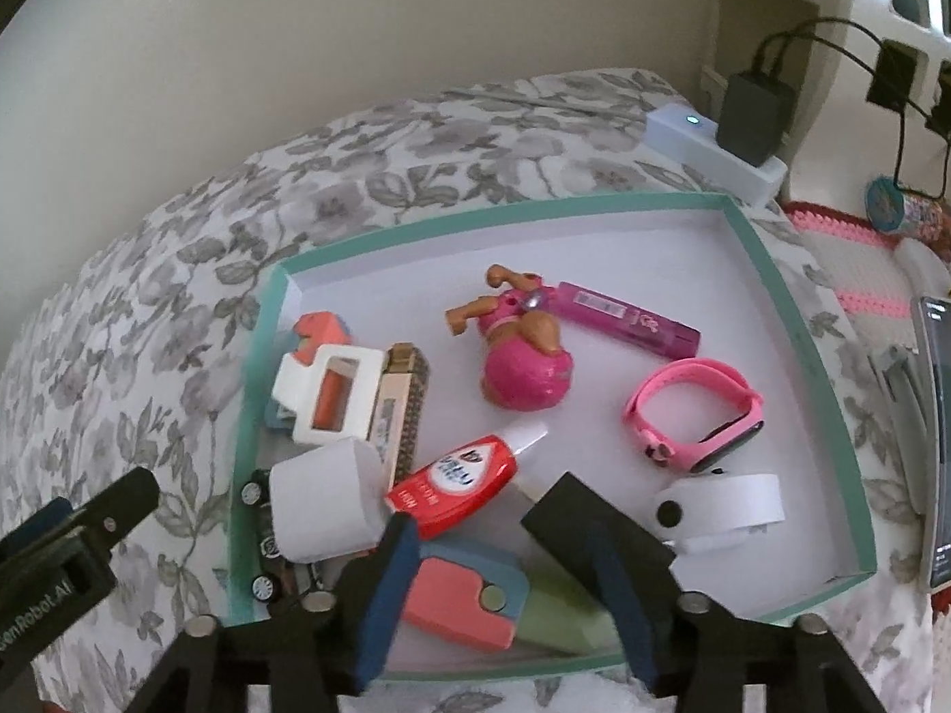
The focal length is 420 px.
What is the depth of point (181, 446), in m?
0.22
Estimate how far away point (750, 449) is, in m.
0.18
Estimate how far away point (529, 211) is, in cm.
22.6
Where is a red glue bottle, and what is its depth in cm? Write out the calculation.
Pixel: (439, 495)
Edge pixels: (456, 449), (489, 500)
Size in pixels = sqrt((489 - 456)**2 + (500 - 449)**2) = 61 px
Physical size ~ 2.4 cm
Depth = focal length * physical size / size in pixels = 420 * 2.4 / 61 = 16.5 cm
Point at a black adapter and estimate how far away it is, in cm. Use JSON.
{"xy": [758, 104], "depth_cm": 18.3}
